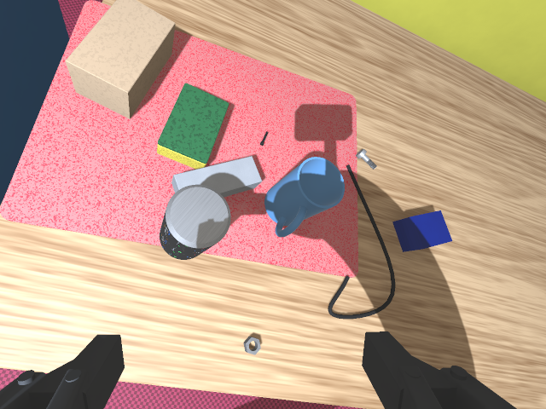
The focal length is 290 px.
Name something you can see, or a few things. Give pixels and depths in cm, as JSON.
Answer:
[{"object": "block", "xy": [222, 177], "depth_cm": 39.8}, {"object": "nut", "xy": [256, 347], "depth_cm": 38.3}, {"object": "sponge", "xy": [192, 127], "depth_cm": 39.9}, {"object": "can", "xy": [194, 221], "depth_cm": 27.6}, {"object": "mug", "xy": [293, 199], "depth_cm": 37.8}, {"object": "bolt", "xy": [366, 158], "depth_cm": 54.9}]

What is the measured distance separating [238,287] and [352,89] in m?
0.46

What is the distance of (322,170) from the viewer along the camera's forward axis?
0.41 m

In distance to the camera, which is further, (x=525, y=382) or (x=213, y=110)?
(x=525, y=382)

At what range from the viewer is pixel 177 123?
39.1 centimetres

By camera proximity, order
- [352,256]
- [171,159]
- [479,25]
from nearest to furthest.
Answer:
[171,159] → [352,256] → [479,25]

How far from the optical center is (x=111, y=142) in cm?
37.9

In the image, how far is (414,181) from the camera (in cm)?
60.7

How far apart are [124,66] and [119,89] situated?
3.4 centimetres

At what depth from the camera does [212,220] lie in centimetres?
28.4

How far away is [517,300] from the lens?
62.8 centimetres

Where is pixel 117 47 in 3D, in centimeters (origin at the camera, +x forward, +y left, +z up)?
(35.6, 20.3, 20.4)

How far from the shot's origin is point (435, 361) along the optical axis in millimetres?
504

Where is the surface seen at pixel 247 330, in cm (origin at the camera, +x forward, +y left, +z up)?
(39.0, 3.6, -17.1)

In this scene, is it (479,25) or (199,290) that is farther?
(479,25)

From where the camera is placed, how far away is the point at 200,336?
1.190ft

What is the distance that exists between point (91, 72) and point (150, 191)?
0.16 meters

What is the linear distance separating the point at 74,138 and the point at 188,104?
0.16m
